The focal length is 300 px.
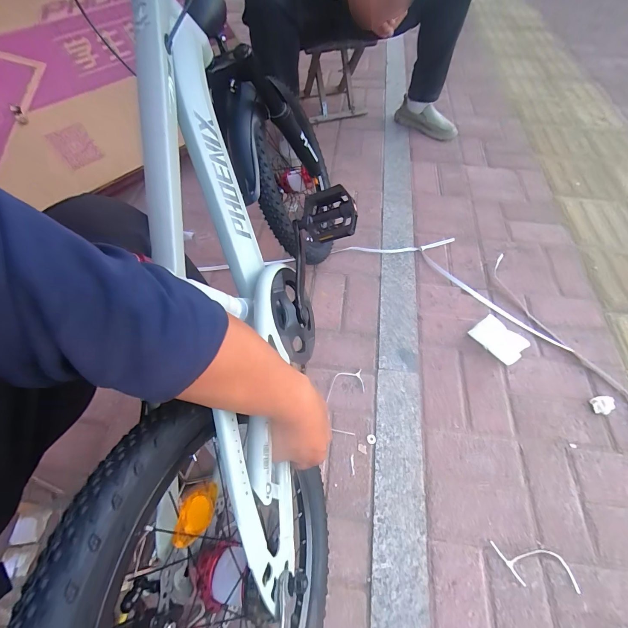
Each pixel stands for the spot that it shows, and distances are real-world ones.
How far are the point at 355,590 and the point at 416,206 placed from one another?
3.288 feet

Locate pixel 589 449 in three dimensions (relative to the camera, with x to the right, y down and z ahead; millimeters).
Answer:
(581, 284, 638)

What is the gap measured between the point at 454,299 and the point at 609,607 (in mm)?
632

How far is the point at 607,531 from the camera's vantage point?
1.865 feet

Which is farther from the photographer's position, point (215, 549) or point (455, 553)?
point (455, 553)

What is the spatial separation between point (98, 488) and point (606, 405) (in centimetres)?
92.8

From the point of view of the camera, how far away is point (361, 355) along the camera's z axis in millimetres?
771

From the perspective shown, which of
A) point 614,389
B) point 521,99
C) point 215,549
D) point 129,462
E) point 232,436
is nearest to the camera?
point 129,462

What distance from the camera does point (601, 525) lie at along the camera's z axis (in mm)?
573

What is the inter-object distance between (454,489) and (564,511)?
8.15 inches

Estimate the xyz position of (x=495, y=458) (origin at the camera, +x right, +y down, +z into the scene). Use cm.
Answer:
(37.7, 30.0, 63.3)

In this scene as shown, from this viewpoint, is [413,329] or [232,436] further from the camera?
[413,329]

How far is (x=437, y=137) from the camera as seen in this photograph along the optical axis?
116.4 centimetres

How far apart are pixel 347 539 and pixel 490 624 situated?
0.844 feet

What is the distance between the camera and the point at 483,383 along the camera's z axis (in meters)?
0.715

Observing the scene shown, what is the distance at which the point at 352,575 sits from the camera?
56.2 cm

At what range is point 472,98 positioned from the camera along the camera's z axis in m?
1.286

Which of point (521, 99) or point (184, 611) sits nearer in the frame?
point (184, 611)

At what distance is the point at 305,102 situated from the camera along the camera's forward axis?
1.467 m

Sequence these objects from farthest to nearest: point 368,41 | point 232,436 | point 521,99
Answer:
point 521,99 → point 368,41 → point 232,436

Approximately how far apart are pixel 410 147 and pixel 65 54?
1137 mm

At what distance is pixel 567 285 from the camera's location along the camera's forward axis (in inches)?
32.54

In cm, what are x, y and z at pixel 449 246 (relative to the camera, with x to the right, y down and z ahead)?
(40.7, -20.3, 90.4)
